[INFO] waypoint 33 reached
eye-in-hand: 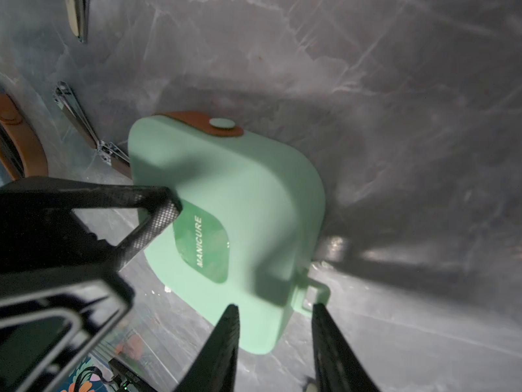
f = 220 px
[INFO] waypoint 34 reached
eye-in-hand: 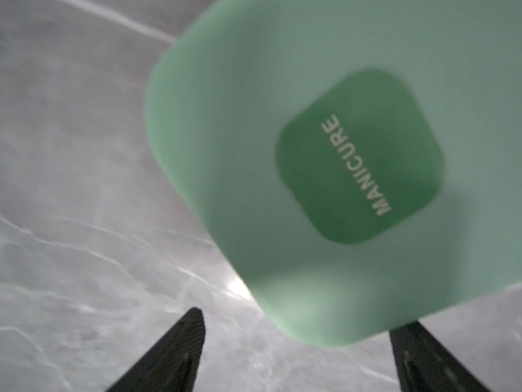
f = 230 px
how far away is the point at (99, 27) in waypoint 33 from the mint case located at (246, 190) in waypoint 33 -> around 15.4 cm
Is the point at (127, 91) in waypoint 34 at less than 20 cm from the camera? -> yes
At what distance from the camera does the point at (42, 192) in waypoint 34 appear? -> around 13.4 cm
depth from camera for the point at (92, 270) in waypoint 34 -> around 14.4 cm
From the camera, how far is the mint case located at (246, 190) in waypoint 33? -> around 8.2 cm
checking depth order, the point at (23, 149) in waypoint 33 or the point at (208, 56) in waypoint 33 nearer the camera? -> the point at (208, 56) in waypoint 33
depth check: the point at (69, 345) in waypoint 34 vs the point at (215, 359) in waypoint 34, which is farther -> the point at (69, 345) in waypoint 34
